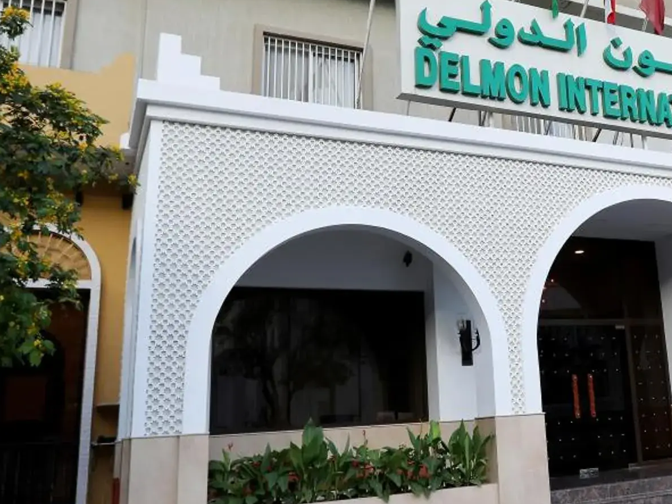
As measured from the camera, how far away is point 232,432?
409 inches

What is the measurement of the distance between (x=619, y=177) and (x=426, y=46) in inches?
119

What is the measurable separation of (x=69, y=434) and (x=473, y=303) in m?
5.29

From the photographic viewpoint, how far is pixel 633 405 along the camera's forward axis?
12.1 meters

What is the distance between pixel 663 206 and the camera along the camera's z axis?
1042 centimetres

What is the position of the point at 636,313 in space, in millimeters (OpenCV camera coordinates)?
(4924, 1043, 12462)

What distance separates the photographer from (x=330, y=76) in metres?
12.5

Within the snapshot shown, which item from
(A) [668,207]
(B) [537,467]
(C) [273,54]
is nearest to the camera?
(B) [537,467]

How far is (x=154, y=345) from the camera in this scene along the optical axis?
8.08m

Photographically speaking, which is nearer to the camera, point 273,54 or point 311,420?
point 311,420

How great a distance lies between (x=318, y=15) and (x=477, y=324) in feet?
19.4

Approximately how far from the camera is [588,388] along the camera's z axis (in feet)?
39.3

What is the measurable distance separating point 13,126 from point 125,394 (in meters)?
2.87

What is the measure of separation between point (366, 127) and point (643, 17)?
6653 millimetres

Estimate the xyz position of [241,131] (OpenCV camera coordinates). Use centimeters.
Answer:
(-88, -124, 861)

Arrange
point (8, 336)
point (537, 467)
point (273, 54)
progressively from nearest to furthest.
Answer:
point (8, 336) → point (537, 467) → point (273, 54)

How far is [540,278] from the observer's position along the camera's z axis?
921 cm

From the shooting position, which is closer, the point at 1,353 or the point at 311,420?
the point at 1,353

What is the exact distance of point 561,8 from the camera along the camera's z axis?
531 inches

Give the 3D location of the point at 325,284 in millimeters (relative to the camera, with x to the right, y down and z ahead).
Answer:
(-56, 422, 11020)

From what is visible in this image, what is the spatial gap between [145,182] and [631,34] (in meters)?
7.06

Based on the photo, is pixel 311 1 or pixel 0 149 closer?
pixel 0 149

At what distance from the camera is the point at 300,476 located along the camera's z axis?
27.8ft
